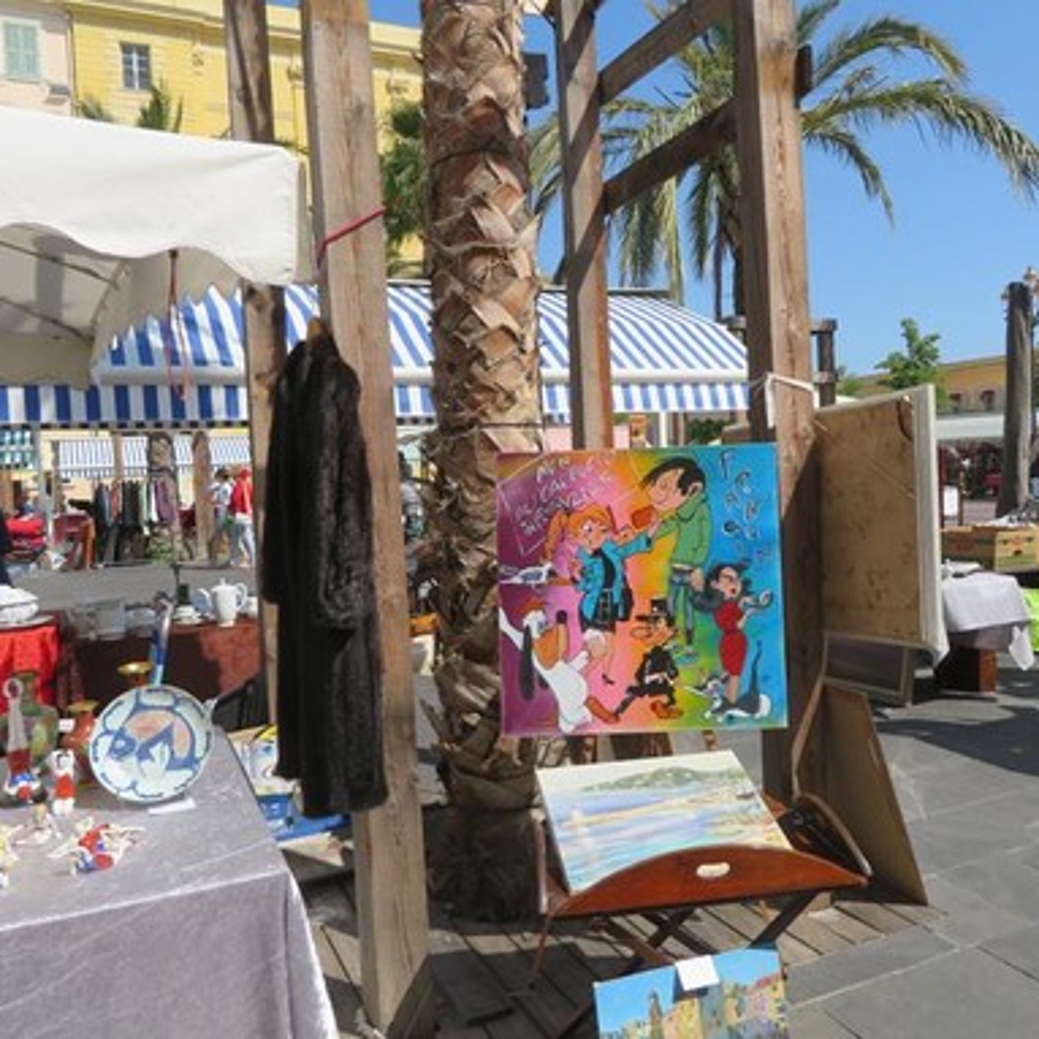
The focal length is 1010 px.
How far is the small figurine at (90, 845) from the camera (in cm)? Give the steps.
Opposite edges: (48, 857), (144, 830)
Physical size ≈ 20.7 cm
Size in pixels = √((144 - 48)² + (857 - 830)²) = 100 px
Depth = focal length × physical size / size in pixels = 1010 × 20.7 / 100 = 209.1 cm
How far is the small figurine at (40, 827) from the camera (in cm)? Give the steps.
Opposite edges: (14, 833), (60, 833)
Physical size ≈ 10.4 cm
Size in pixels = 60 - 14 = 46 px
Depth = focal length × physical size / size in pixels = 1010 × 10.4 / 46 = 228.3 cm
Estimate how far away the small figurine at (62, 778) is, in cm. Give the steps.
Opposite edges: (60, 749), (65, 816)
Physical size ≈ 16.4 cm
Size in pixels = √((65 - 60)² + (816 - 749)²) = 67 px
Depth = focal length × physical size / size in pixels = 1010 × 16.4 / 67 = 247.2 cm
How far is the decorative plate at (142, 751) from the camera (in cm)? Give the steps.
Opposite edges: (88, 744), (212, 744)
Physical size ≈ 30.4 cm
Size in pixels = 212 - 88 = 124 px
Depth = focal length × physical size / size in pixels = 1010 × 30.4 / 124 = 247.6 cm
